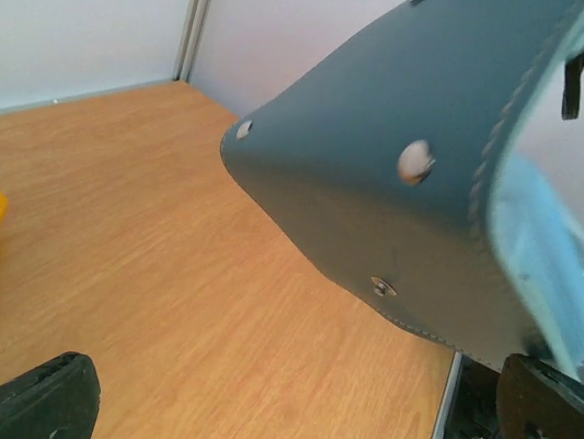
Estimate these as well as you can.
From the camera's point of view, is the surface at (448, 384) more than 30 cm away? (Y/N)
Y

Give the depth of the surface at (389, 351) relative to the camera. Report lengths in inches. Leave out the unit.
21.1

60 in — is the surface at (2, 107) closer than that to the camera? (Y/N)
Y

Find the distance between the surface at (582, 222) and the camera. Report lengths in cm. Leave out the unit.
68.6

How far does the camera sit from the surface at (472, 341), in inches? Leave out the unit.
4.1

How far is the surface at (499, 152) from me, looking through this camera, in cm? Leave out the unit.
6.8

